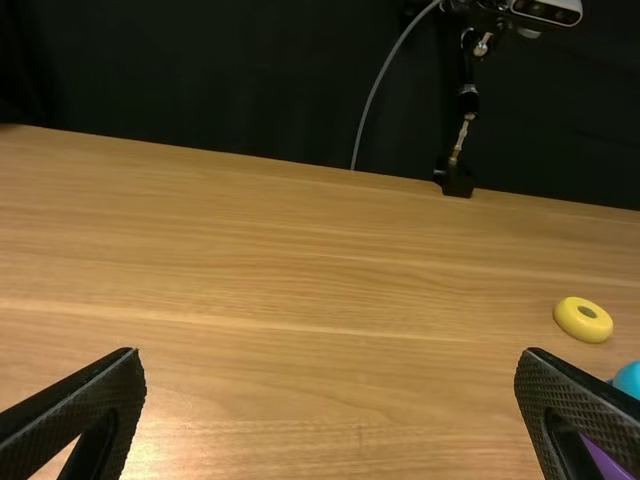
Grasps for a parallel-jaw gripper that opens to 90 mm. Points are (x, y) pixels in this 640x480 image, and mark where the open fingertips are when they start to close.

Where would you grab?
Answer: [[543, 303], [618, 347]]

